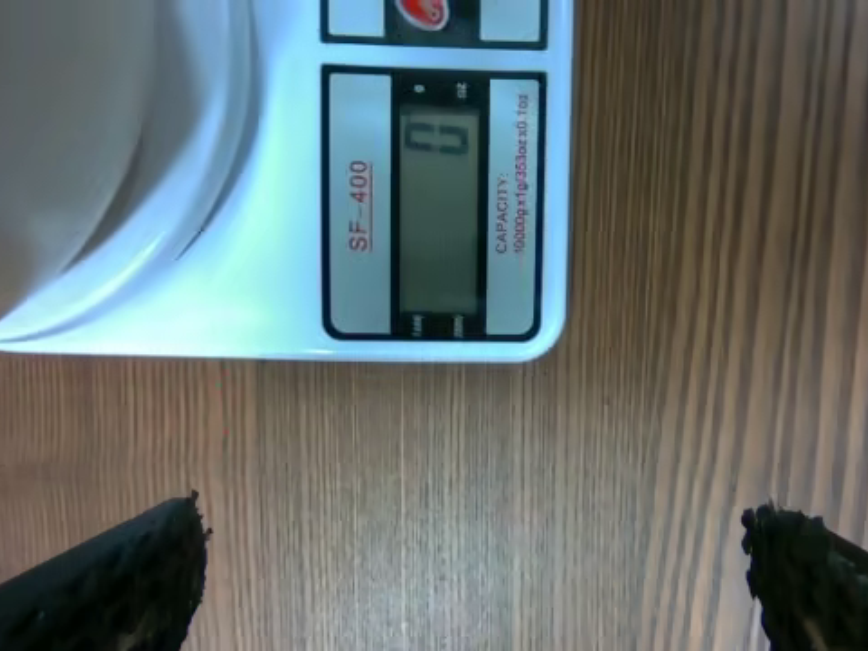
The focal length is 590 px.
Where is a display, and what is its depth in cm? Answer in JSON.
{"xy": [440, 156], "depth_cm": 14.7}
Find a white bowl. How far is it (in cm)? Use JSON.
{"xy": [29, 66], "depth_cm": 7.9}
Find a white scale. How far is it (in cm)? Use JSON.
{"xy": [335, 226], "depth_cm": 14.8}
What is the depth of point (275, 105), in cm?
14.4
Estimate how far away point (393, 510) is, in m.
0.177
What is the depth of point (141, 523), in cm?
8.1
